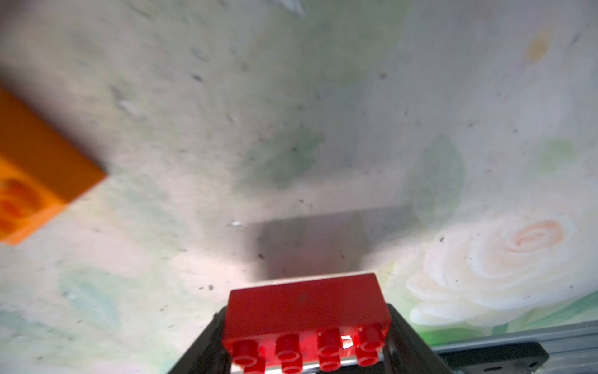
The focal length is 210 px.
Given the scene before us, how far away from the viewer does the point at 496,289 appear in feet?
0.439

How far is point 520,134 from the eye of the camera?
8.1 centimetres

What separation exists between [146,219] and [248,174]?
0.052m

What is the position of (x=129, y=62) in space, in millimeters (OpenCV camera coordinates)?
(-52, -37, 63)

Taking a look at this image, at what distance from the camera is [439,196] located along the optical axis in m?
0.094

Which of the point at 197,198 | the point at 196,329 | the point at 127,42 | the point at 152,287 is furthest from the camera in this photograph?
the point at 196,329

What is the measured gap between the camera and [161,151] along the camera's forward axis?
7.7 centimetres

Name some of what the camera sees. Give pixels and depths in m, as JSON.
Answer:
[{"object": "red brick", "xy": [304, 301], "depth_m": 0.081}, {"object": "mat", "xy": [323, 97], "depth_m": 0.070}]

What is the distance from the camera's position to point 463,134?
0.261 ft

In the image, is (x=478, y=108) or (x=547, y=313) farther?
(x=547, y=313)

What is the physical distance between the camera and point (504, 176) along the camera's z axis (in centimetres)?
9.0

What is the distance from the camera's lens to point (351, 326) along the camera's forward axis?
0.075 metres

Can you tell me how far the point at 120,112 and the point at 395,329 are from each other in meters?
0.119

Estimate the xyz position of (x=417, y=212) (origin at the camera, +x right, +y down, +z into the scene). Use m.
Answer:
(0.054, 0.008, 0.098)

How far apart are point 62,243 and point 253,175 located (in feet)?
0.318

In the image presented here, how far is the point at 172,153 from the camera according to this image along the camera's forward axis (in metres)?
0.078

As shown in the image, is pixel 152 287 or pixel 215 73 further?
pixel 152 287
